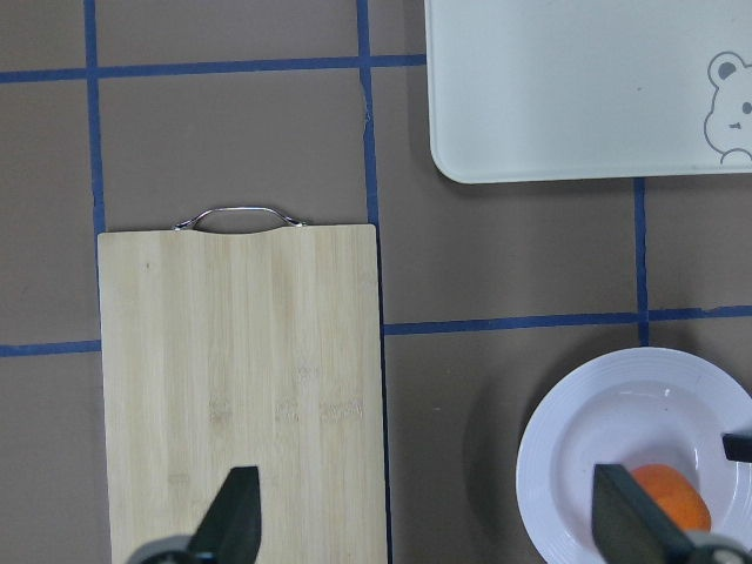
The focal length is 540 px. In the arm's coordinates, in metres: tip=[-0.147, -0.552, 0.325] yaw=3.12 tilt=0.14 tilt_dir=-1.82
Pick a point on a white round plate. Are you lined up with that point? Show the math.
White round plate: at (636, 408)
Spot straight below the gripper: (385, 356)
Error right in the picture ≈ 0.222 m
Error up in the picture ≈ -0.050 m
Picture right, in the arm's axes = (cos(yaw), sin(yaw)) = (cos(3.12), sin(3.12)) = (-1.000, 0.022)
Picture up, in the arm's axes = (-sin(yaw), cos(yaw)) = (-0.022, -1.000)
Move = error right × picture right + error up × picture up = 0.222 × (-1.000, 0.022) + (-0.050) × (-0.022, -1.000) = (-0.221, 0.055) m
New position = tip + move = (-0.147, -0.552) + (-0.221, 0.055) = (-0.368, -0.497) m
Length of the move = √((-0.221)² + 0.055²) = 0.228 m
Lined up (within 0.02 m)? 0.228 ≥ 0.02, so no
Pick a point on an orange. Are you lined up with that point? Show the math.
Orange: at (664, 482)
Spot straight below the gripper: (385, 356)
Error right in the picture ≈ 0.224 m
Error up in the picture ≈ -0.103 m
Picture right, in the arm's axes = (cos(yaw), sin(yaw)) = (cos(3.12), sin(3.12)) = (-1.000, 0.022)
Picture up, in the arm's axes = (-sin(yaw), cos(yaw)) = (-0.022, -1.000)
Move = error right × picture right + error up × picture up = 0.224 × (-1.000, 0.022) + (-0.103) × (-0.022, -1.000) = (-0.222, 0.108) m
New position = tip + move = (-0.147, -0.552) + (-0.222, 0.108) = (-0.369, -0.444) m
Length of the move = √((-0.222)² + 0.108²) = 0.247 m
Lined up (within 0.02 m)? 0.247 ≥ 0.02, so no
